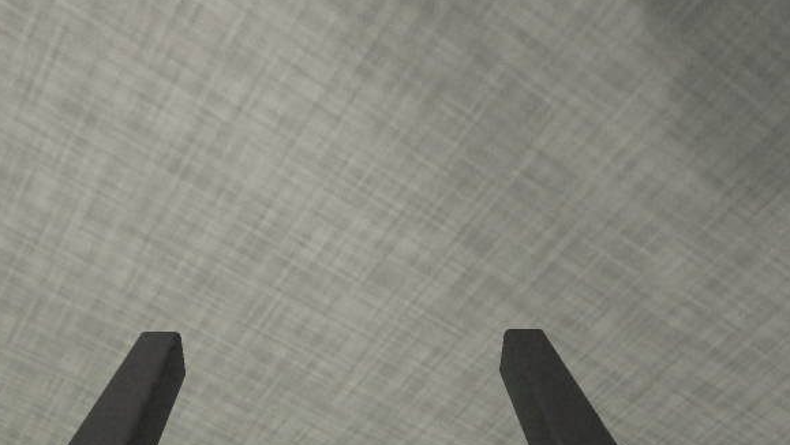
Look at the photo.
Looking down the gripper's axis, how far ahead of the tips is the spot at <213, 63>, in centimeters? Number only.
10.8
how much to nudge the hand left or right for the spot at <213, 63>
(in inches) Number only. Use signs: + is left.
+1.9
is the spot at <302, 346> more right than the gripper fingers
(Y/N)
N
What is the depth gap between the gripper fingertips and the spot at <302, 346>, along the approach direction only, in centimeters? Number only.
11.1
